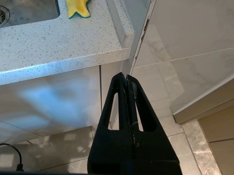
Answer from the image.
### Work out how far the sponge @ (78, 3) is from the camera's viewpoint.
The depth is 30.9 centimeters.

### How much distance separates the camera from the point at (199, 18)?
About 24.3 centimeters from the camera.

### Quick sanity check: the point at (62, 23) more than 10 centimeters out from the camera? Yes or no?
Yes

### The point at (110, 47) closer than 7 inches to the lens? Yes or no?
No

